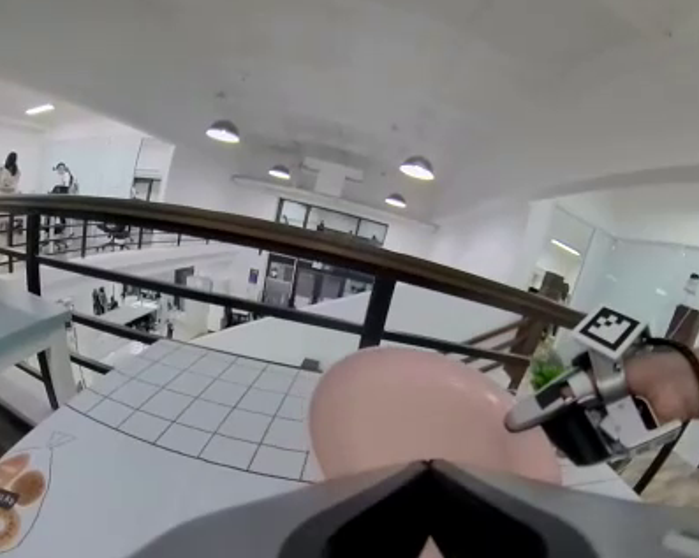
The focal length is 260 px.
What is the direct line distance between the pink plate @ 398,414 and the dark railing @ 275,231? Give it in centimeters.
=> 57.8 cm
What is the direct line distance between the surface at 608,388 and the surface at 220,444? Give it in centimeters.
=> 46.5 cm
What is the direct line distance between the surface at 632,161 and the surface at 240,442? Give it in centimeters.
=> 263.6 cm
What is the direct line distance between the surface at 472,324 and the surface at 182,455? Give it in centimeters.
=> 241.2 cm
